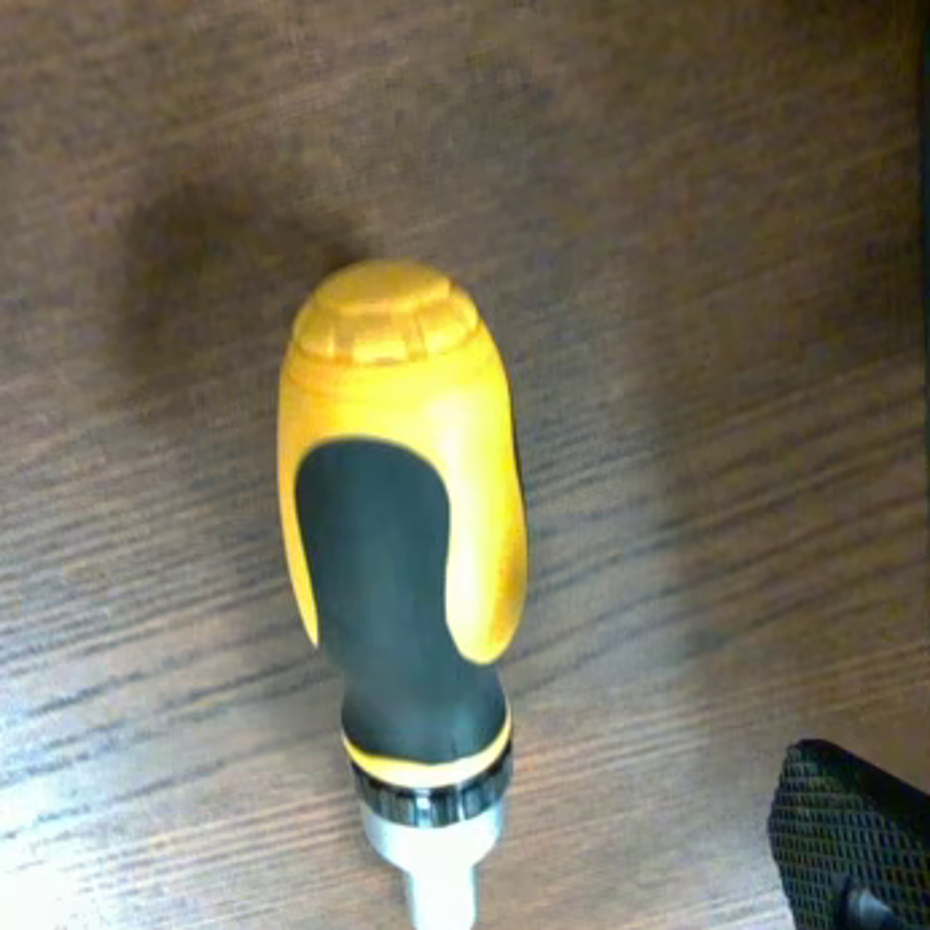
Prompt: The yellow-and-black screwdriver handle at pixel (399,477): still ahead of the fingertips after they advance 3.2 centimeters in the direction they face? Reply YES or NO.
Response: NO

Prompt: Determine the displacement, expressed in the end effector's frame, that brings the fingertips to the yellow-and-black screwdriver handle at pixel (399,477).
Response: right by 0.4 centimeters, up by 3.1 centimeters, forward by 1.5 centimeters

